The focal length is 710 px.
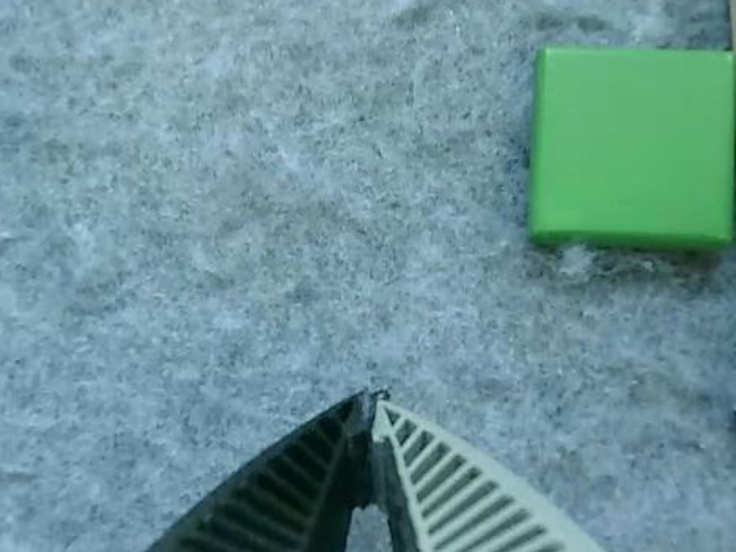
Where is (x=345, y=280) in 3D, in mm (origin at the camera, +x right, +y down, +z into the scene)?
(-4, 1, 134)

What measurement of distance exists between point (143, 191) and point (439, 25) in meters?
0.065

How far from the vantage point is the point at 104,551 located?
0.133 metres

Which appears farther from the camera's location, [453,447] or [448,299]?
[448,299]

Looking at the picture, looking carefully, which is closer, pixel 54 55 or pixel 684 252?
pixel 684 252

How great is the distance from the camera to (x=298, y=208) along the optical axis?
137mm

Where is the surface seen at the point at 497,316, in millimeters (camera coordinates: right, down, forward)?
(24, 8, 130)

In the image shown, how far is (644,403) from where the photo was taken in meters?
0.125

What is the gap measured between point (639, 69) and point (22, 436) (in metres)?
0.132

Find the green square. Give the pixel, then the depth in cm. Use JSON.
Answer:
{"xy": [632, 145], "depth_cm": 12.3}

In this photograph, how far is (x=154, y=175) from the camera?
0.142 m

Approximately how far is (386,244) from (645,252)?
0.157ft

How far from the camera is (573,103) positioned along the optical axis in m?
0.125

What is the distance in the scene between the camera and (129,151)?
0.143 metres

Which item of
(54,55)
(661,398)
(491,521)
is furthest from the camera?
(54,55)

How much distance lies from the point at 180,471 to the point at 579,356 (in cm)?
7.7

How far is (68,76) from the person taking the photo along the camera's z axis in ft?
0.481

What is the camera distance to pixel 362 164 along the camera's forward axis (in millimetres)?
137
